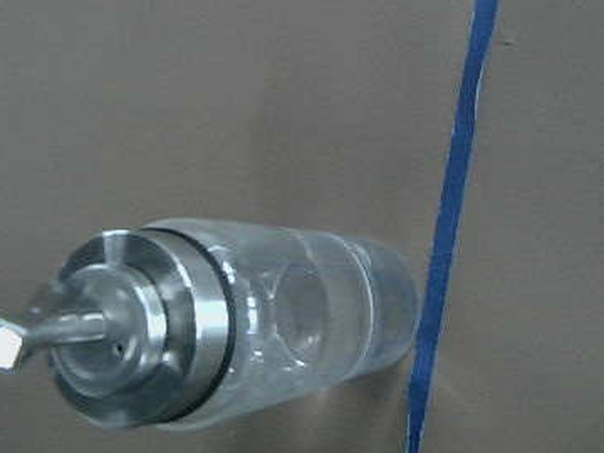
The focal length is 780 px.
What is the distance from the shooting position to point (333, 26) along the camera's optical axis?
0.362m

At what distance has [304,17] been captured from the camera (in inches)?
14.50

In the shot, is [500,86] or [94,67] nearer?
[500,86]

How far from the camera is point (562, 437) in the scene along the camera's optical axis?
0.315 meters

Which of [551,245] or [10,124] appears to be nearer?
[551,245]

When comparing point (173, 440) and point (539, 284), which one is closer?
point (539, 284)

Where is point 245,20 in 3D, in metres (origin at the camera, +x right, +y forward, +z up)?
(-0.028, 0.382, 0.103)

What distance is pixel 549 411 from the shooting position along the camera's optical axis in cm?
31.7

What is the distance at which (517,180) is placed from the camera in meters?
0.324

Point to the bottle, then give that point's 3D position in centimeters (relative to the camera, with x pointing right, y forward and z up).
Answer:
(235, 333), at (-1.8, 21.0, -2.8)

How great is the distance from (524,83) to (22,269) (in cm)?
28.6

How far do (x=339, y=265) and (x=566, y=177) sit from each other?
107 millimetres

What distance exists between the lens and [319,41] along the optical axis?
14.35 inches

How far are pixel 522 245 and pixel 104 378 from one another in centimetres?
19.1

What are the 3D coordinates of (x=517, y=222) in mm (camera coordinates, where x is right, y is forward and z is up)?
(90, 324, 2)

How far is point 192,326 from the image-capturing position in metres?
0.197

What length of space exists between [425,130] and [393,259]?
5.9 centimetres

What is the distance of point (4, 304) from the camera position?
0.441m
